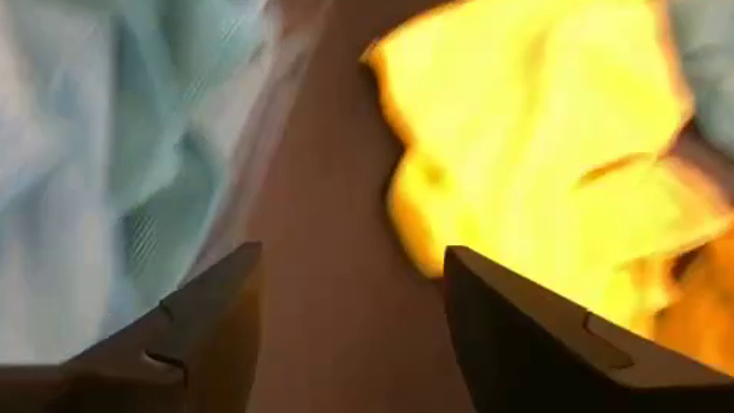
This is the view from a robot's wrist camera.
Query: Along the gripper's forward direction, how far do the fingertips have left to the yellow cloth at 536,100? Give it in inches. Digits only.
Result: 8.0
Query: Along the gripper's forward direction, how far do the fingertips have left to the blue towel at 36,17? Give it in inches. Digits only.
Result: 2.1
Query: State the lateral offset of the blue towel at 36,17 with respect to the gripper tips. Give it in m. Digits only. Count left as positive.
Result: +0.089
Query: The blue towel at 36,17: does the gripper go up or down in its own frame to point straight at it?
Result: up
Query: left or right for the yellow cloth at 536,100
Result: right
